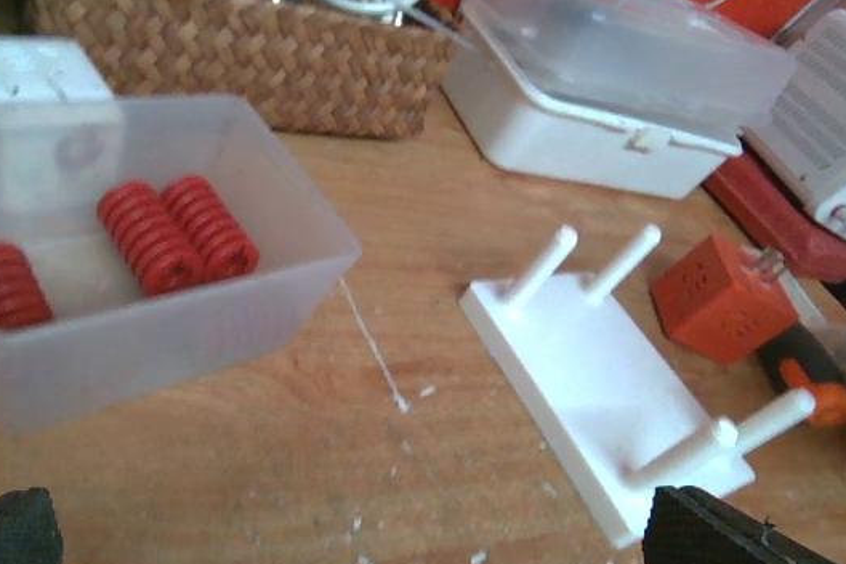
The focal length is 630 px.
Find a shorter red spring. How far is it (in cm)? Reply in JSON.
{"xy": [4, 286], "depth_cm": 22.7}
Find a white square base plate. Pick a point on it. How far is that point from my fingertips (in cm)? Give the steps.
Where the fingertips would meet: at (352, 520), depth ≈ 9.5 cm
White square base plate: at (609, 390), depth ≈ 35.3 cm
Forward = object depth - fingertip depth = 35.3 - 9.5 = 25.8 cm
Right of the fingertips ≈ 14.8 cm
Down from the fingertips ≈ 1.7 cm
Total distance = sqrt(forward^2 + right^2 + down^2) = sqrt(25.8^2 + 14.8^2 + 1.7^2) = 29.8 cm
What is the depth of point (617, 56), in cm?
45.2
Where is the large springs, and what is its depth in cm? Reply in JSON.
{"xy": [180, 233], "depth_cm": 28.2}
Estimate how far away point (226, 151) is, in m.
0.31
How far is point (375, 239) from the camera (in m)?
0.39
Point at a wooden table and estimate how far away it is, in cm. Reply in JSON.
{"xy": [305, 518], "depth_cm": 24.9}
